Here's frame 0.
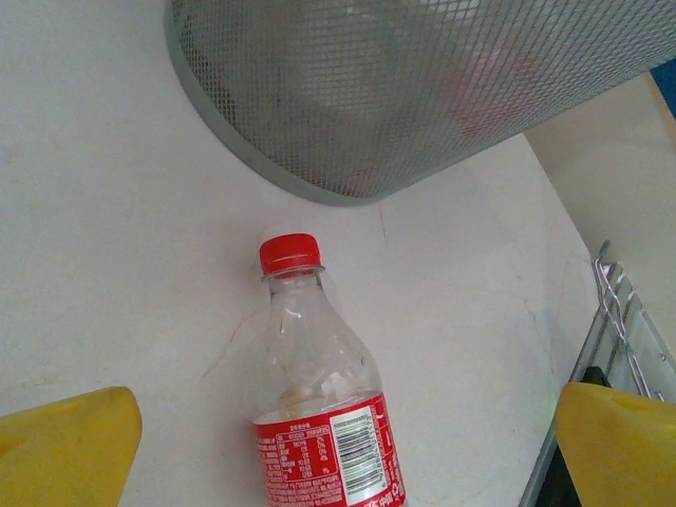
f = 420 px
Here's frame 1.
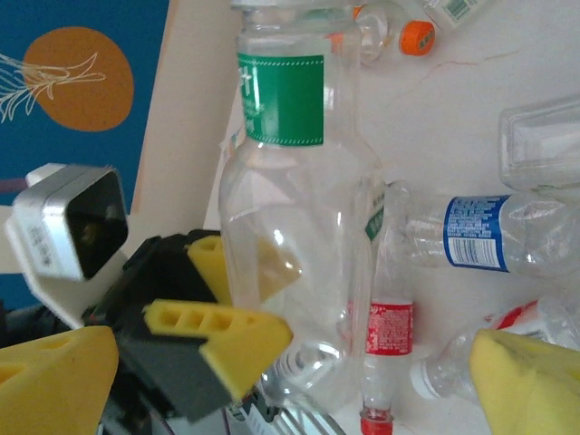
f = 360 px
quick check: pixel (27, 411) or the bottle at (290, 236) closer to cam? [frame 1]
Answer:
pixel (27, 411)
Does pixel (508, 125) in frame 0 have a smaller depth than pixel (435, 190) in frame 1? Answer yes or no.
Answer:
yes
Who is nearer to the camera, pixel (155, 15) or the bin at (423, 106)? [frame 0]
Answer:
the bin at (423, 106)
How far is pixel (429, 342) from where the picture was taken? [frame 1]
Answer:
33.4 cm
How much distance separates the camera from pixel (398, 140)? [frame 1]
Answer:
38.0 cm
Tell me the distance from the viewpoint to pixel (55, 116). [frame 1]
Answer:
56.9 cm
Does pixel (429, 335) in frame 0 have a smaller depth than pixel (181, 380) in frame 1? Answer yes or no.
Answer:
no
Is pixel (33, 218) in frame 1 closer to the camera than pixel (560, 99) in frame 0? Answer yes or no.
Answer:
yes
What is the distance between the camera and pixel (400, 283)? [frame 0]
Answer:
30.0 cm
